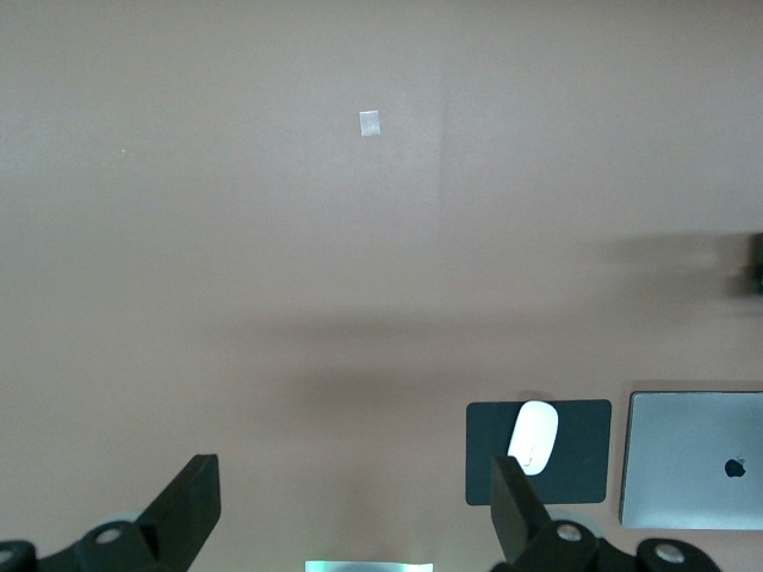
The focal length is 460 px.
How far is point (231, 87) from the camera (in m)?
0.585
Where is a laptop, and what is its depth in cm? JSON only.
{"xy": [693, 476], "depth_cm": 67.3}
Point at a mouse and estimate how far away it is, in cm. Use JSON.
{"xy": [533, 435], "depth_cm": 65.0}
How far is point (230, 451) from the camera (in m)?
0.677
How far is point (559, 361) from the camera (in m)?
0.648
